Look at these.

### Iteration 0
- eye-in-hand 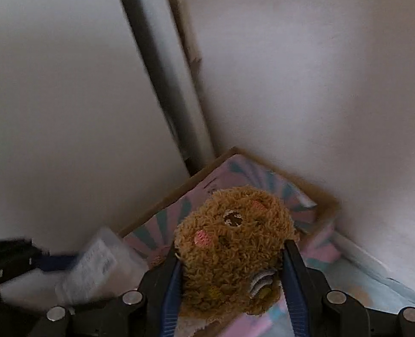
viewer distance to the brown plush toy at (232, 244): 102 mm
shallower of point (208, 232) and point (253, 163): Point (208, 232)

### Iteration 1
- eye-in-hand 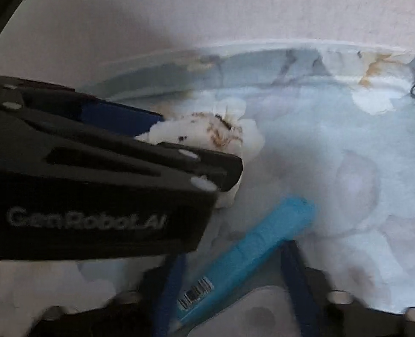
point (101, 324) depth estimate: 67 mm

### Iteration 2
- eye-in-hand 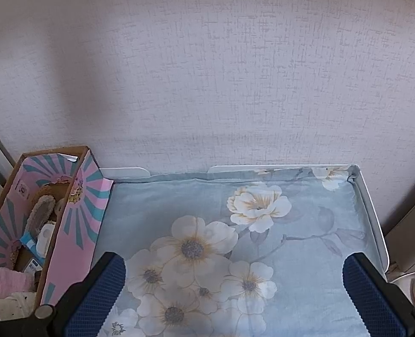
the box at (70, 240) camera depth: 310 mm
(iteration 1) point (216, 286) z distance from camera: 108 mm
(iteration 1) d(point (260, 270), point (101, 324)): 78 mm
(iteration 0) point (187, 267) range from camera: 101 mm
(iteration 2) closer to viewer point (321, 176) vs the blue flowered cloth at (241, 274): The blue flowered cloth at (241, 274)
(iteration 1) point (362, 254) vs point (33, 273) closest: Point (362, 254)
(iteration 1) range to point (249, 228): 130 mm
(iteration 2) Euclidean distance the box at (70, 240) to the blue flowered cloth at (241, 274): 247 mm
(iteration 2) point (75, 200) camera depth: 338 mm
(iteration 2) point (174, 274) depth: 370 mm
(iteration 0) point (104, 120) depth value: 310 mm
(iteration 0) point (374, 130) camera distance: 194 mm
